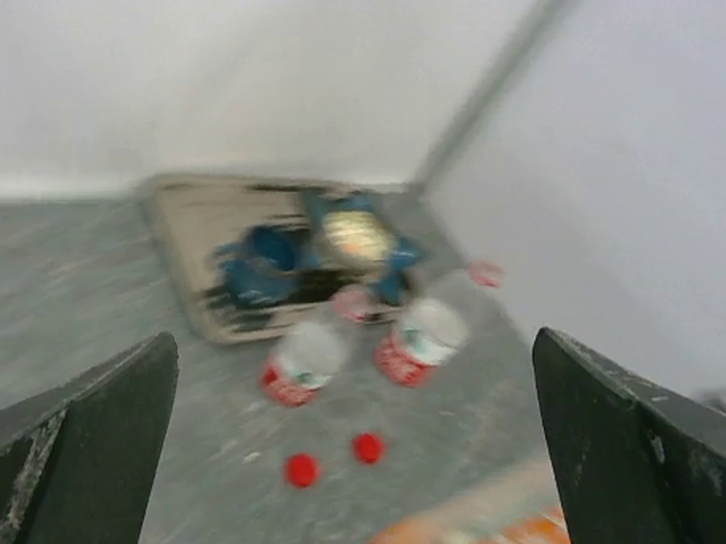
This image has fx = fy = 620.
Is the gap between the camera and the point at column 333, row 130 smaller than 1300 mm?
(A) No (B) Yes
(B) Yes

Is the gap between the camera and the point at column 249, row 521 smaller than 900 mm?
(A) Yes (B) No
(A) Yes

Is the gap between the camera and the point at column 129, row 359 smaller than 300 mm?
(A) Yes (B) No
(A) Yes

Is the gap between the camera and the point at column 246, row 18 smaller than 330 mm?
(A) Yes (B) No
(B) No

Is the gap between the camera and the point at column 100, row 64 smaller than 1000 mm?
(A) No (B) Yes
(B) Yes

